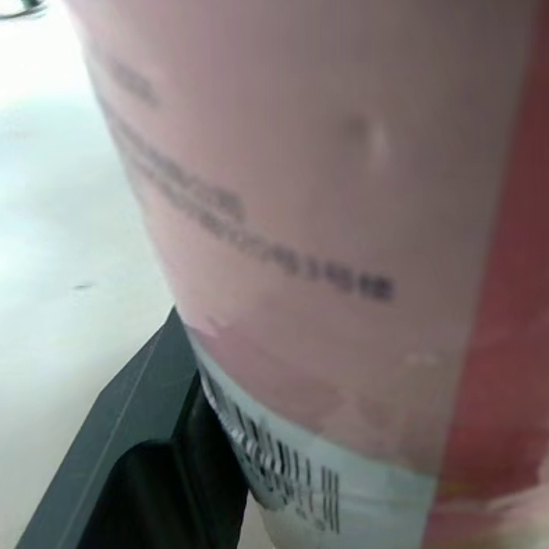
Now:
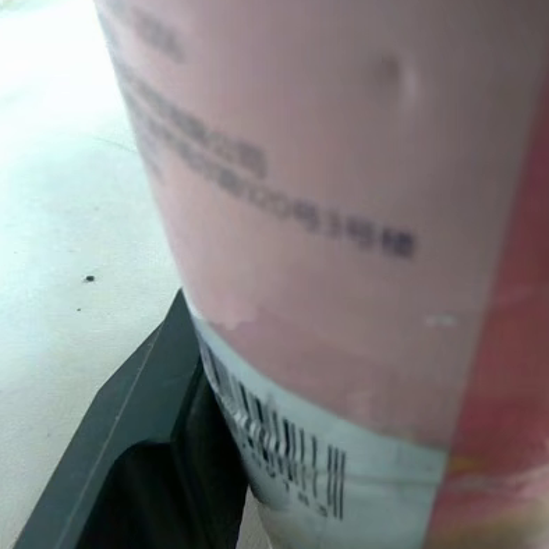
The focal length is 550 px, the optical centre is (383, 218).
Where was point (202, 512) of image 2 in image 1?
on the gripper
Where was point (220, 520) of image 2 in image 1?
on the gripper
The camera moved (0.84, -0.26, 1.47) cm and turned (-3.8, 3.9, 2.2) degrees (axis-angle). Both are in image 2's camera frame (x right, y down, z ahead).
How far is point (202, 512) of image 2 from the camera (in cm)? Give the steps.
Same point in image 1: it moves with the camera, so can't triangulate
Depth ≈ 6.3 cm
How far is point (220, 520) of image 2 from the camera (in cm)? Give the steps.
Same point in image 1: it moves with the camera, so can't triangulate
Depth ≈ 6.8 cm
